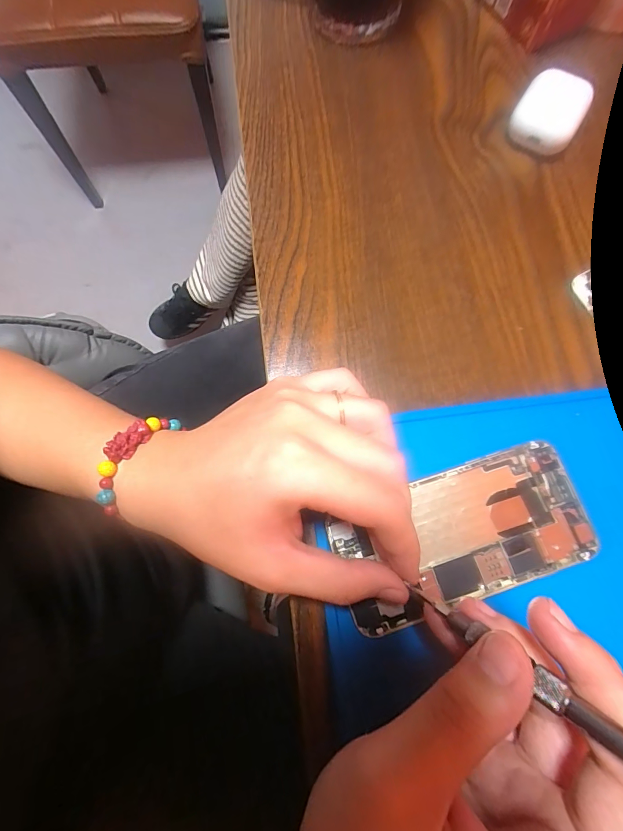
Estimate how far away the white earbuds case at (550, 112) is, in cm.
26.7
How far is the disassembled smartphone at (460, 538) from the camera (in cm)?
20.3
